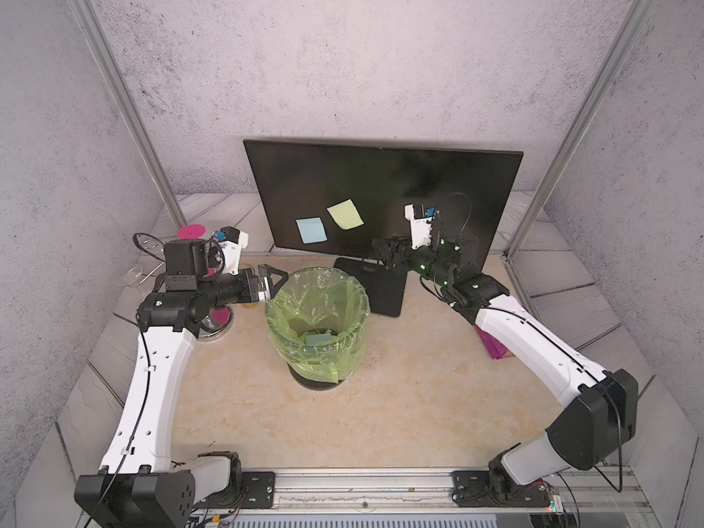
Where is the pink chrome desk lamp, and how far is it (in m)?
(221, 318), 1.055 m
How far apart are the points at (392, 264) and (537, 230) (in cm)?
73.7
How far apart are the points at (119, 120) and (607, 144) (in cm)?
123.1
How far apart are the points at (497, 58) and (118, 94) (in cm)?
92.8
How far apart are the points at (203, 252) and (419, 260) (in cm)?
40.5
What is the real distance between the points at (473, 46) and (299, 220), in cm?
59.2
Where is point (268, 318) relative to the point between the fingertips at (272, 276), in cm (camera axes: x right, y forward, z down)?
-1.4, 2.6, 9.2
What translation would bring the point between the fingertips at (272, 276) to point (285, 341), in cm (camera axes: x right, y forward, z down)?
3.1, -1.5, 13.5
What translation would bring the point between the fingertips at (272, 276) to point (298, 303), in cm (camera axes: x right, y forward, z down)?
4.3, 12.4, 6.7
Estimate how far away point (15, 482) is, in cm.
56.8
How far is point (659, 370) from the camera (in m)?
0.700
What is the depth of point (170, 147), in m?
0.960
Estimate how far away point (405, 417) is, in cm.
85.5
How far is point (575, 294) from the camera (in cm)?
93.9
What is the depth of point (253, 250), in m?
1.271
